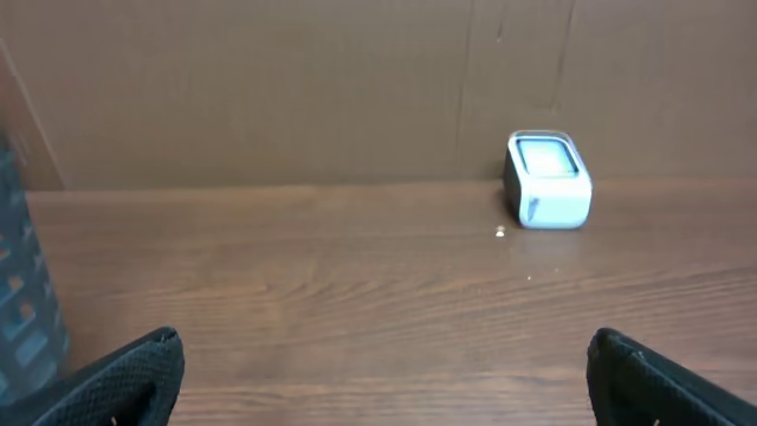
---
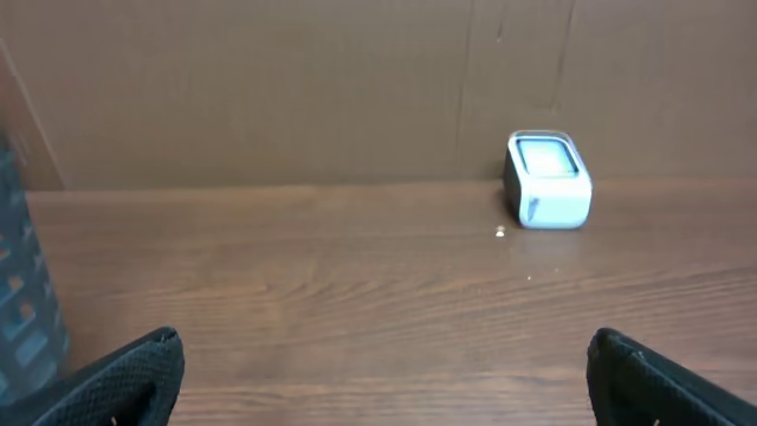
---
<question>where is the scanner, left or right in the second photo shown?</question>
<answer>Right.</answer>
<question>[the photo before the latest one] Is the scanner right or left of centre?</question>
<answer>Right.</answer>
